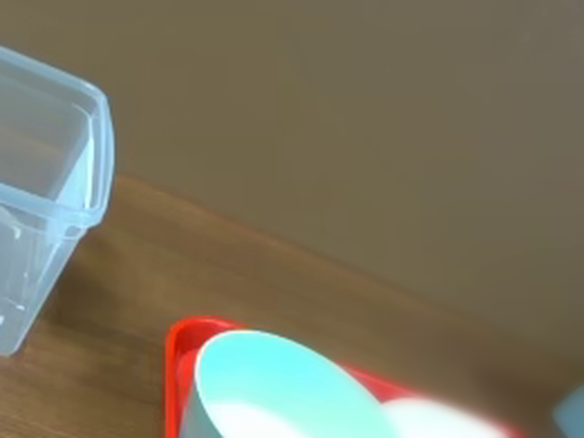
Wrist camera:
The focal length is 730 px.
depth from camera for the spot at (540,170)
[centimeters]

67.3

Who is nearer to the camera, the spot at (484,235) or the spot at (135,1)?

spot at (135,1)

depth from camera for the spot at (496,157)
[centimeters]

66.0

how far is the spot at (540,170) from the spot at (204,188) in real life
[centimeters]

28.4

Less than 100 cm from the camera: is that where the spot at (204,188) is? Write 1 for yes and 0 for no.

1

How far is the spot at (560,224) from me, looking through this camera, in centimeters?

70.1

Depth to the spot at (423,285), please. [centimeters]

70.8

